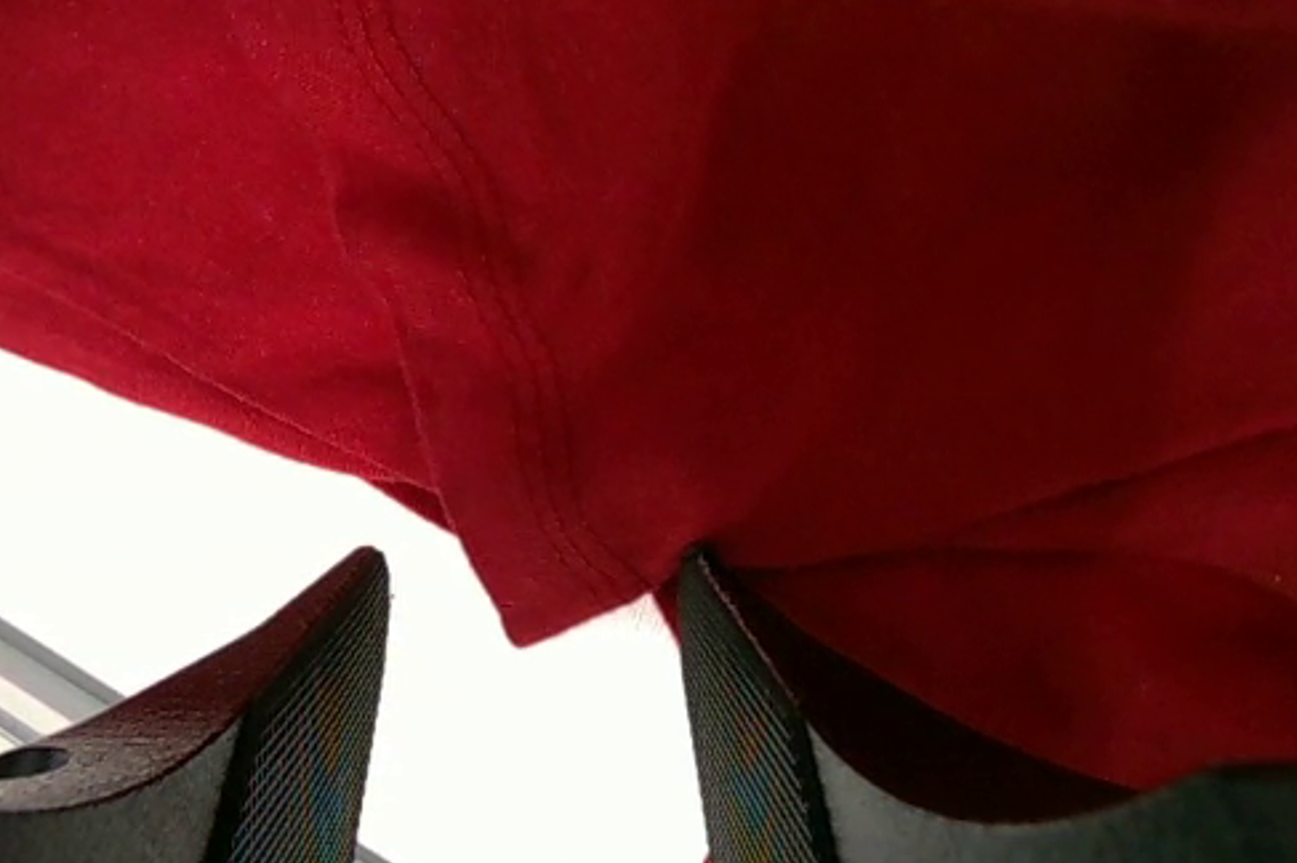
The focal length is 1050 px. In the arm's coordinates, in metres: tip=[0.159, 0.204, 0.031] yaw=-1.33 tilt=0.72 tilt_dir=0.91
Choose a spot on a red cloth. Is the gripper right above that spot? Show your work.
Red cloth: at (848, 193)
Going straight down, the gripper lands at: (536, 559)
Gap right in the image ≈ 0.038 m
Gap up in the image ≈ 0.053 m
Image right, in the arm's axes = (cos(yaw), sin(yaw)) = (cos(-1.33), sin(-1.33)) = (0.238, -0.971)
Image up, in the arm's axes = (-sin(yaw), cos(yaw)) = (0.971, 0.238)
Move = gap right * image right + gap up * image up = 0.038 * (0.238, -0.971) + 0.053 * (0.971, 0.238) = (0.061, -0.024) m
New position = tip + move = (0.159, 0.204) + (0.061, -0.024) = (0.220, 0.180) m
Distance to move = sqrt(0.061^2 + (-0.024)^2) = 0.066 m
Lined up (within 0.02 m)? 0.066 >= 0.02, so no
